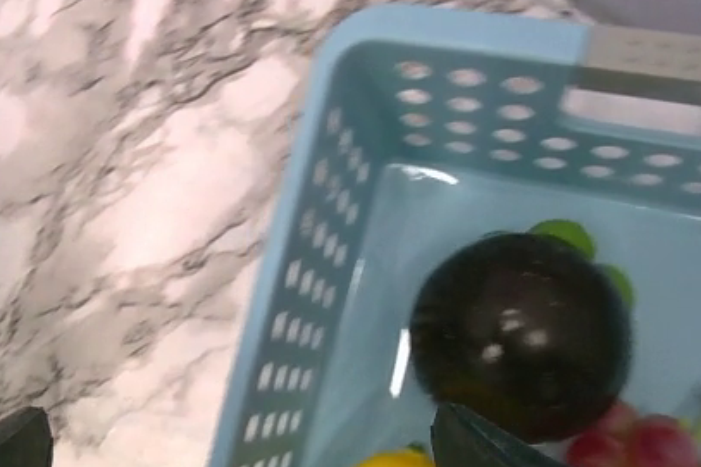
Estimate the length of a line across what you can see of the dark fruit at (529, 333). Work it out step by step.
Physical size ≈ 6.0 cm
Opposite edges: (422, 286), (626, 376)
Apparent size = sqrt((626 - 422)^2 + (376 - 286)^2) = 223 px
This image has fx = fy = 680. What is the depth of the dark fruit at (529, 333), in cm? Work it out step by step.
Distance from the camera = focal length * physical size / apparent size = 680 * 6.0 / 223 = 18.3 cm
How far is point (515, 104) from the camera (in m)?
0.19
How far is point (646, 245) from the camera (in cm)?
22.9
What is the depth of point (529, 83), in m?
0.18
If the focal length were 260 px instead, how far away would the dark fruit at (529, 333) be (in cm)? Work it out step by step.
Distance from the camera = focal length * physical size / apparent size = 260 * 6.0 / 223 = 7.0 cm
